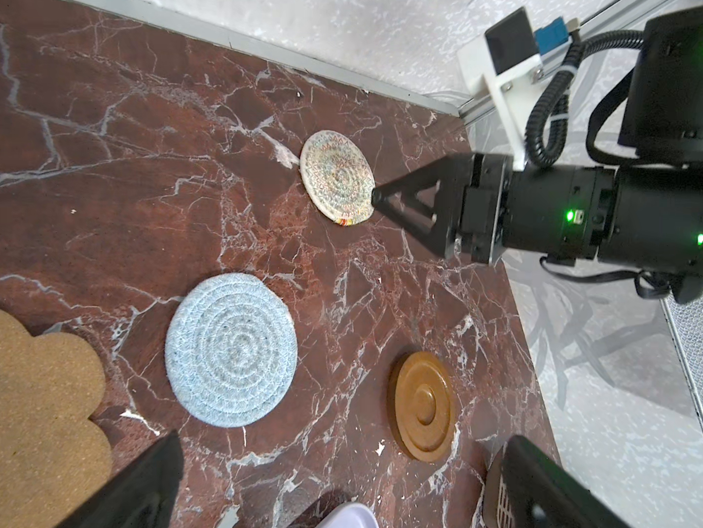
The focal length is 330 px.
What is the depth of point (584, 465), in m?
0.64
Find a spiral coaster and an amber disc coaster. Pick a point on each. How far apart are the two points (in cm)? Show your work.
Spiral coaster: pixel (230, 337), depth ≈ 25.8 cm
Amber disc coaster: pixel (420, 386), depth ≈ 38.5 cm
Offset in the image plane ≈ 19.4 cm
Depth offset = 38.5 − 25.8 = 12.7 cm
Total distance = √(offset in the image plane² + depth offset²) = √(19.4² + 12.7²) = 23.2 cm
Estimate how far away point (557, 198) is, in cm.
20.3
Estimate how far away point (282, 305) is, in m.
0.29
